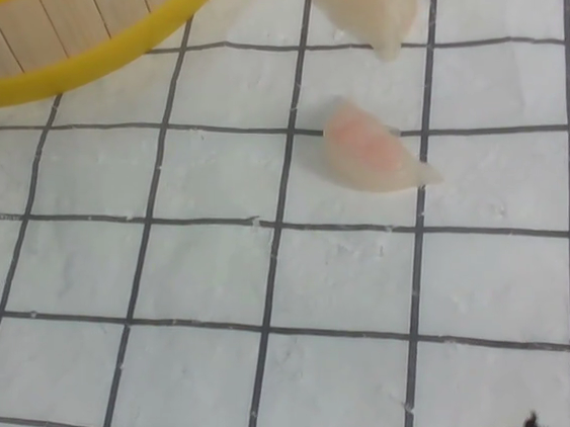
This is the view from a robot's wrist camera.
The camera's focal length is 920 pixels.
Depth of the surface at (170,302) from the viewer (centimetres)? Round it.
It's roughly 31 cm from the lens.
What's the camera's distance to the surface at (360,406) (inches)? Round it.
It's about 11 in away.
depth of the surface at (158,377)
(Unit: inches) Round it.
That's 12 in.
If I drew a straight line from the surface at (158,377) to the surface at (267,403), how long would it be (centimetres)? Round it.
Around 4 cm.
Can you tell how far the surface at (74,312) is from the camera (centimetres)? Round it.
Around 31 cm.
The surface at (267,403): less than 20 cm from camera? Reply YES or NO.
NO
